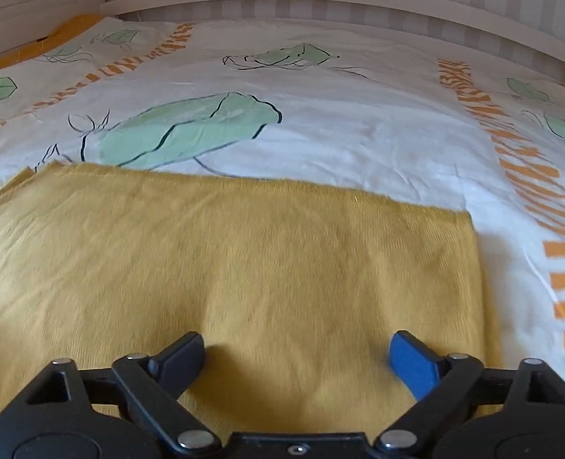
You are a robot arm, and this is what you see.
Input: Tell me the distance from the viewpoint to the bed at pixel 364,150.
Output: 0.332 meters
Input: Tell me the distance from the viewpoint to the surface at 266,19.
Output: 0.974 meters
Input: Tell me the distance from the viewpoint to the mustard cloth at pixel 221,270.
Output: 0.187 meters
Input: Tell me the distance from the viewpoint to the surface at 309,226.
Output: 0.218 meters
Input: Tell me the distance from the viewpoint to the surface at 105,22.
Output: 0.989 meters
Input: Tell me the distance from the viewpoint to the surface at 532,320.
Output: 0.159 meters
